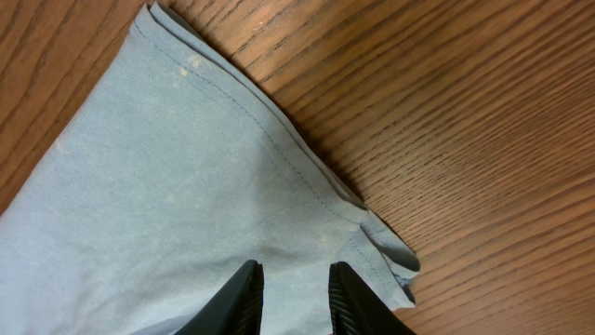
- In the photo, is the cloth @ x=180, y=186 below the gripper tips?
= no
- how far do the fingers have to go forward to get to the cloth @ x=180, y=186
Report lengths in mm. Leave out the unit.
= 82
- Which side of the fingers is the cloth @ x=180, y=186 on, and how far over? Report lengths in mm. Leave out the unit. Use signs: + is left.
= 67
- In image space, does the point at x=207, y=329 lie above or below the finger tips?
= below
